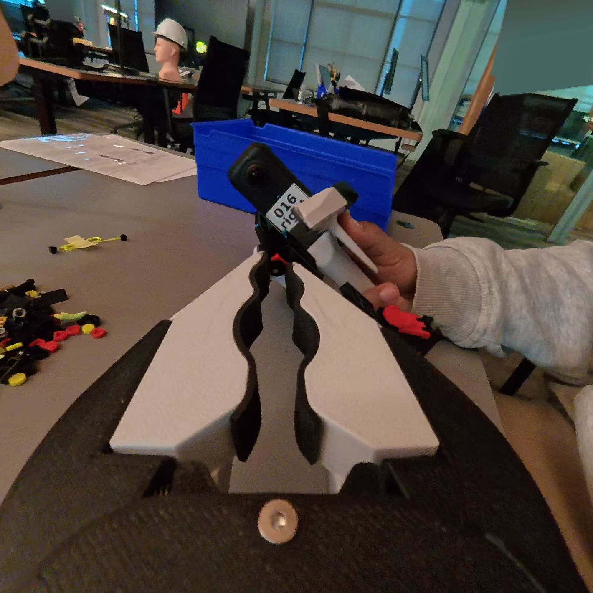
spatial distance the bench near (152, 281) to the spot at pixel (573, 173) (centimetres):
501.9
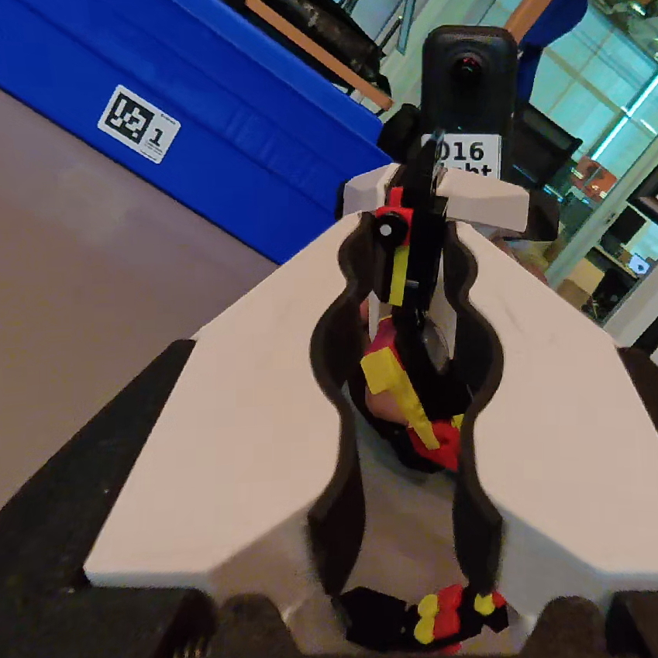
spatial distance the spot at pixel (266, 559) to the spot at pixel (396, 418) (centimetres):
21.3
